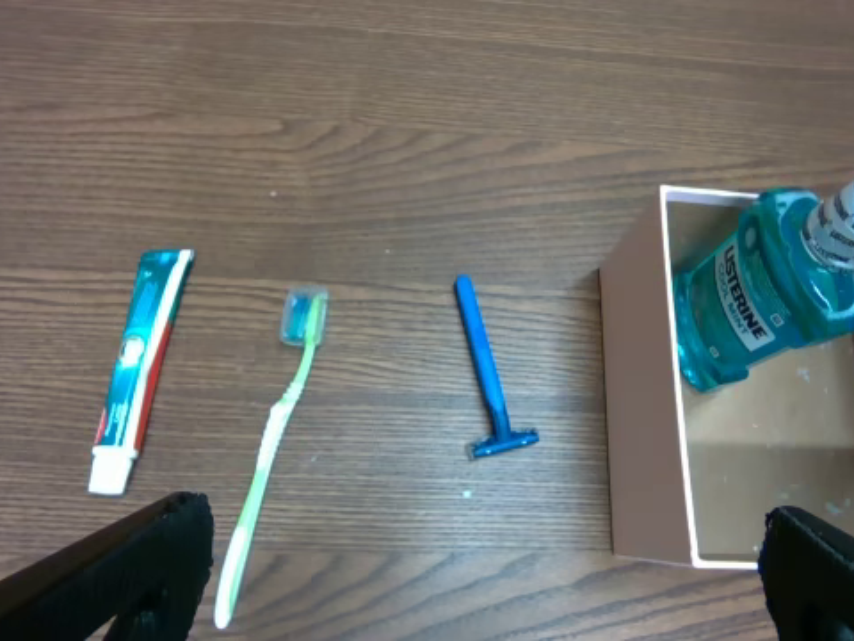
Please find the distance between the mouthwash bottle at (769,300) and the gripper's fingertips.
[A] 0.15 metres
[B] 0.45 metres
[C] 0.22 metres
[D] 0.31 metres
=> C
